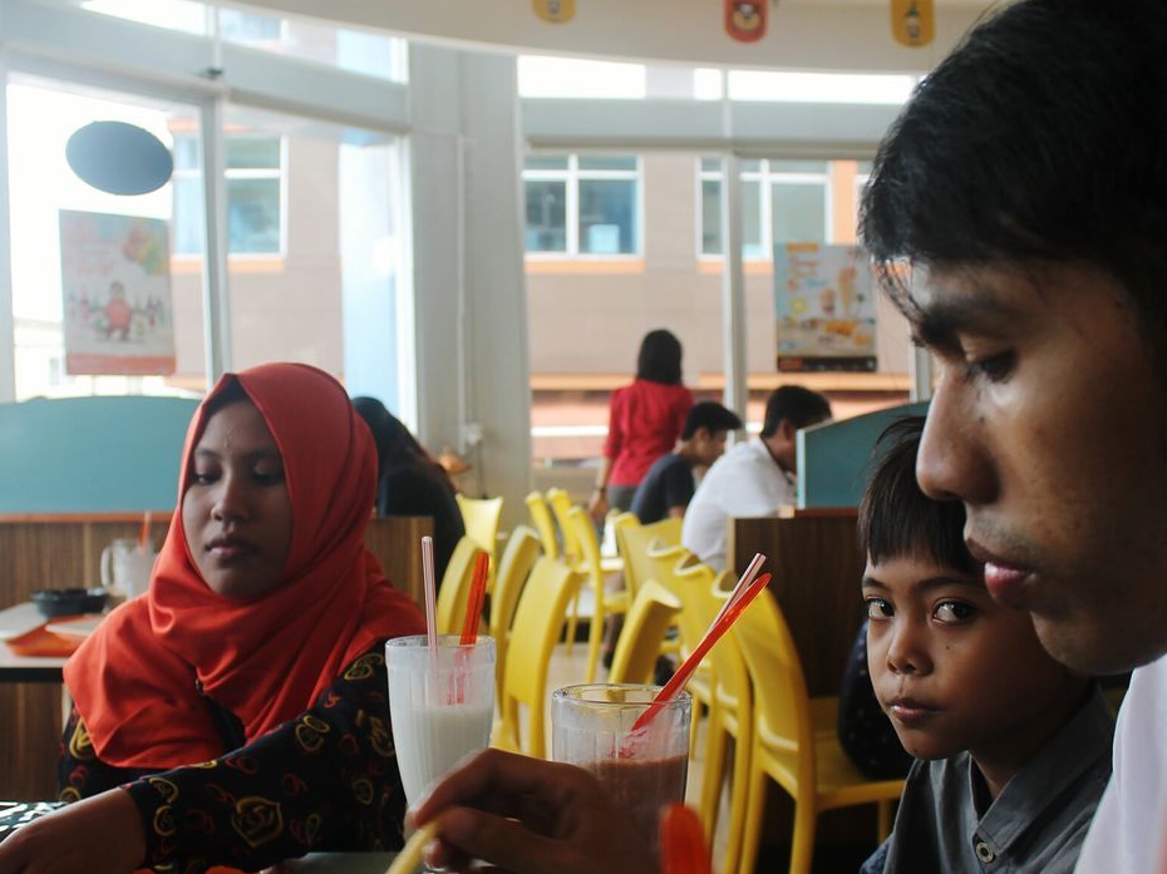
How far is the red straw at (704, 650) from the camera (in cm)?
91.3
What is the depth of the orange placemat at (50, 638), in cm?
235.4
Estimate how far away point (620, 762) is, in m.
0.907
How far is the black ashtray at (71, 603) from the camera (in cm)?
273.6
